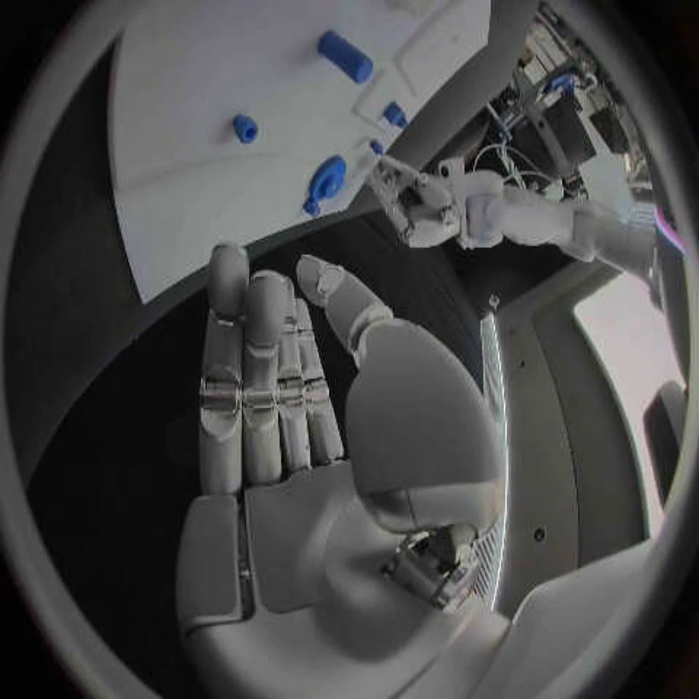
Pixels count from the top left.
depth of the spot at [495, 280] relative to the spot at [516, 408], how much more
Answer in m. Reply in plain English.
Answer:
0.89 m farther.
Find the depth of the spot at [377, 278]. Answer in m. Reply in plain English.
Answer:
1.14 m.
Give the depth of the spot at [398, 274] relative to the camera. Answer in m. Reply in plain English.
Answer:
It's roughly 1.32 m from the lens.
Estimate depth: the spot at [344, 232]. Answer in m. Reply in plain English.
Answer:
The camera is 1.05 m from the spot at [344, 232].
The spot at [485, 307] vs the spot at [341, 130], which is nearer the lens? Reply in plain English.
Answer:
The spot at [341, 130] is nearer the lens.
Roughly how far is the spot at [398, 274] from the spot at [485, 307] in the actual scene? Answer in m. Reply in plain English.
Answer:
Somewhere around 2.35 m.
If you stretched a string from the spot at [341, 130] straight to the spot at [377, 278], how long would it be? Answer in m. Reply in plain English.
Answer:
That's roughly 1.01 m.
